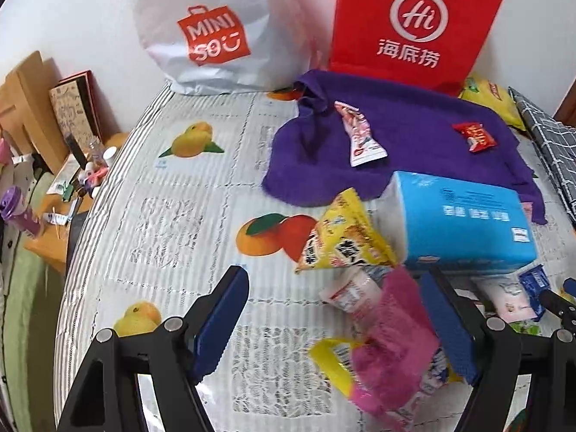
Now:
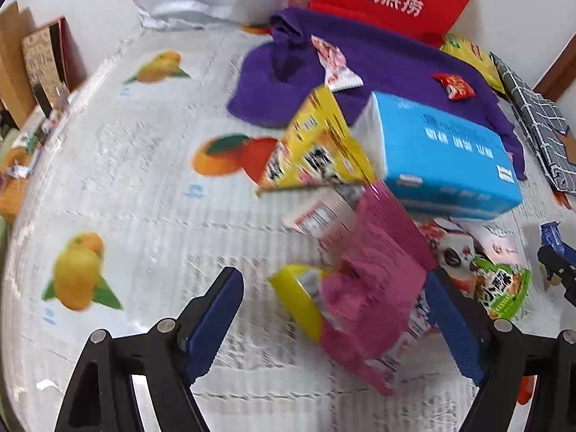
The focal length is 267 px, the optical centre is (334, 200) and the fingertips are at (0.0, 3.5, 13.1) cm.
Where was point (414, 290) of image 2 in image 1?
[427, 358]
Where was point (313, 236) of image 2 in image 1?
[345, 310]
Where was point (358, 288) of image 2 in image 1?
[380, 358]
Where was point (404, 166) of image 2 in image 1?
[423, 247]
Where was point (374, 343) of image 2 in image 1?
[393, 399]
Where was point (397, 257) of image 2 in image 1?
[413, 332]
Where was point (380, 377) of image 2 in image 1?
[399, 423]
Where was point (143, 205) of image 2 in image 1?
[192, 280]
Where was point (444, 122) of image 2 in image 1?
[461, 194]
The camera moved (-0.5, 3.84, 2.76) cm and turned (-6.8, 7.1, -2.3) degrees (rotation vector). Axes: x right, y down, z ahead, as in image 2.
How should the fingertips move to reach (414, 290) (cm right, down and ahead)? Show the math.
Same point in image 1: (427, 358)
Lens distortion: too large to triangulate
Estimated depth ≈ 12.5 cm
Right of the camera ≈ 4.1 cm
Down from the camera ≈ 4.6 cm
Offset = (right, down, depth) − fingertips = (4.1, 4.6, 12.5) − (0.0, 3.5, 13.1) = (4.1, 1.1, -0.6) cm
Is that point where the fingertips would close? maybe
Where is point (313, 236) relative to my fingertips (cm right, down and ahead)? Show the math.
Same point in image 1: (345, 310)
Lens distortion: too large to triangulate
Estimated depth ≈ 17.6 cm
Right of the camera = (x − centre x) × depth / focal length = (313 − 334) × 17.6 / 267 = -1.4 cm
Down from the camera = (y − centre y) × depth / focal length = (236 − 200) × 17.6 / 267 = 2.4 cm
Offset = (right, down, depth) − fingertips = (-1.4, 2.4, 17.6) − (0.0, 3.5, 13.1) = (-1.4, -1.1, 4.5) cm
Is that point where the fingertips would close? no
